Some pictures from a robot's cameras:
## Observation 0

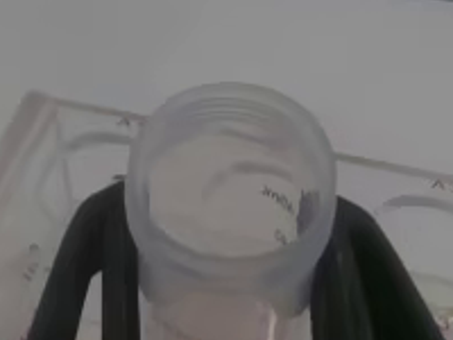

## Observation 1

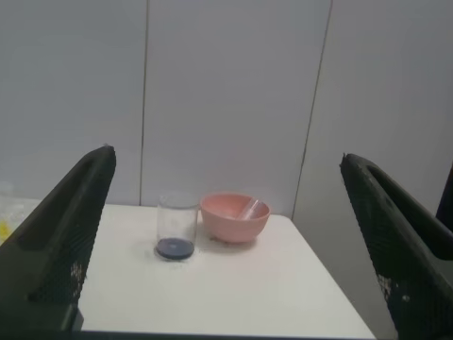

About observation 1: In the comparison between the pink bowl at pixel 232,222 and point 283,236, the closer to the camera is the pink bowl at pixel 232,222.
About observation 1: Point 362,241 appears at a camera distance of 870mm.
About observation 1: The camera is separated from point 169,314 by 422mm.
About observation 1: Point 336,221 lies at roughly 842mm from the camera.
